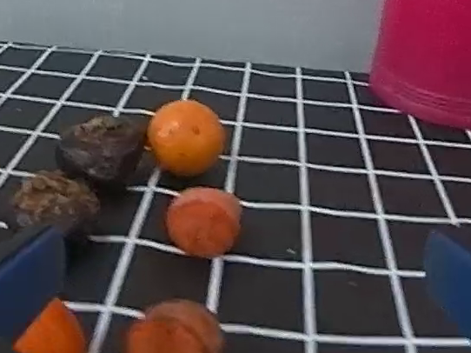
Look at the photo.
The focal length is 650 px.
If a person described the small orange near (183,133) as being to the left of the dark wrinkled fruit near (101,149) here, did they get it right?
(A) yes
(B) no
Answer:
B
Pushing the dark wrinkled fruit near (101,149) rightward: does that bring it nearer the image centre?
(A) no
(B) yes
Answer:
B
